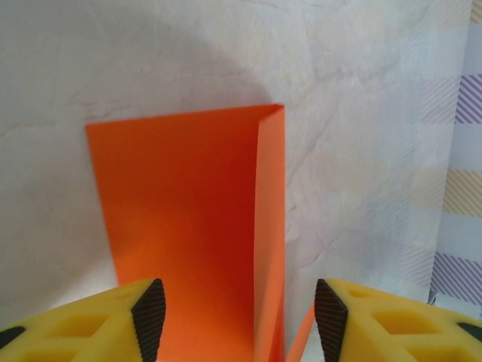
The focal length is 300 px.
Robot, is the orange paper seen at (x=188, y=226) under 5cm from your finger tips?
Yes

